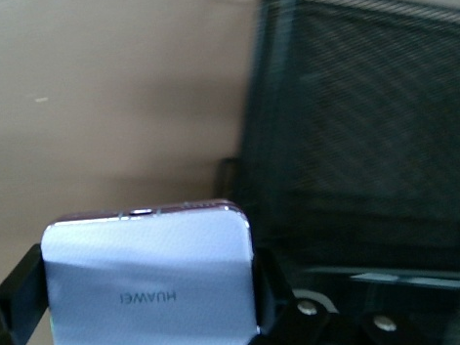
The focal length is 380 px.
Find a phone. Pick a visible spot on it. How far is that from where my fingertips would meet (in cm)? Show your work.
Where the fingertips would meet: at (156, 259), depth ≈ 16.4 cm
Phone: at (145, 280), depth ≈ 13.3 cm
Forward = object depth − fingertip depth = 13.3 − 16.4 = -3.1 cm
Right of the fingertips ≈ -0.2 cm
Down from the fingertips ≈ -0.3 cm
Total distance = √(forward² + right² + down²) = √((-3.1)² + (-0.2)² + (-0.3)²) = 3.1 cm
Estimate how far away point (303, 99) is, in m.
0.319
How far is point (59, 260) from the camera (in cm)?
13.5
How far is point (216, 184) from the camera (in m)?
0.329
